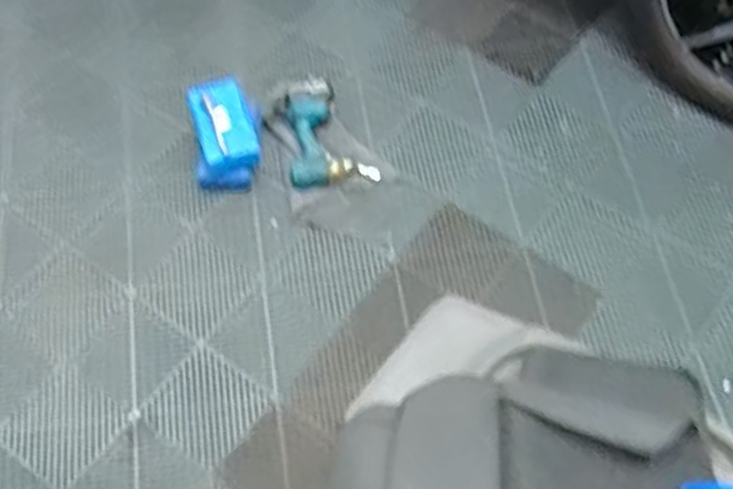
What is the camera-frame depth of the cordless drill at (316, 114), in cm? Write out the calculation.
Opposite edges: (309, 80), (333, 185)
Actual size parallel to the image plane ≈ 23.8 cm
Apparent size = sqrt((333 - 309)^2 + (185 - 80)^2) = 108 px
Focal length ≈ 790 px
Depth = focal length * actual size / apparent size = 790 * 23.8 / 108 = 174.1 cm
